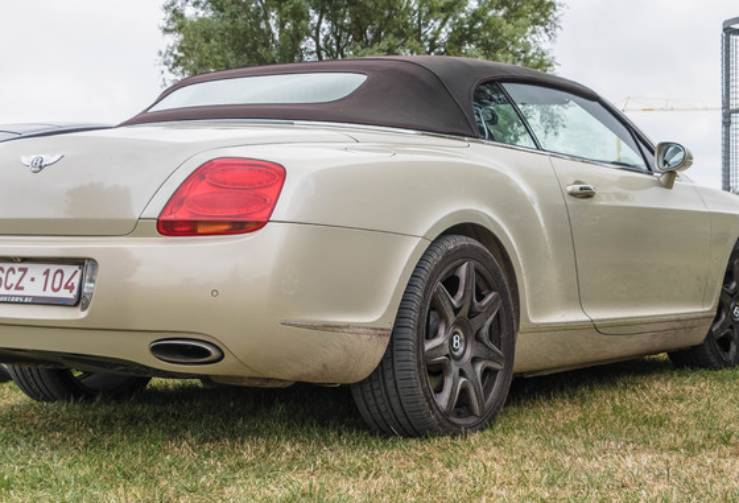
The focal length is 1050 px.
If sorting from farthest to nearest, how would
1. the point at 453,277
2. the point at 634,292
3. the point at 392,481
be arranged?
the point at 634,292 → the point at 453,277 → the point at 392,481

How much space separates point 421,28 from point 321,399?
25934 mm

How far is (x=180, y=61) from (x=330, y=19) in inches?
241

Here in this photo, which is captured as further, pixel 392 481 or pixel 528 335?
pixel 528 335

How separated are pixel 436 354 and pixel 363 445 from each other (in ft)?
1.29

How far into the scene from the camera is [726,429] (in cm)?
387

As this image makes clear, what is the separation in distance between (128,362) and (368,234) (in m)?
0.85

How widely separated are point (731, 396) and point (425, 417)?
1839mm

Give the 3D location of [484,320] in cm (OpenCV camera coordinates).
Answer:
(42, 25, 383)

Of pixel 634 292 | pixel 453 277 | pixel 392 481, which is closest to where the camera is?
pixel 392 481

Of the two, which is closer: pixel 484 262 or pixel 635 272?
pixel 484 262

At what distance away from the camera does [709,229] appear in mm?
5368

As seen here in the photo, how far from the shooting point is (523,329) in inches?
159

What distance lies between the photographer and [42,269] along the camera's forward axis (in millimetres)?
3294

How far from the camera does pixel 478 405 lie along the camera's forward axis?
3.80m

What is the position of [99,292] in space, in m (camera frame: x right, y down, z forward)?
(-0.81, 0.12, 3.15)

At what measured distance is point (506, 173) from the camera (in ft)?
13.1

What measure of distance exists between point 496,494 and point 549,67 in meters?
29.3

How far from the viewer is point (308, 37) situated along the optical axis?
2967 centimetres

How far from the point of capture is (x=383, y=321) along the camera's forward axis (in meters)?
3.34

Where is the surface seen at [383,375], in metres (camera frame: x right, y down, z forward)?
(0.05, 0.41, 3.49)

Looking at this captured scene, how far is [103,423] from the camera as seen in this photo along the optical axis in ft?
13.3

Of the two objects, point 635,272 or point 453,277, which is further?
point 635,272
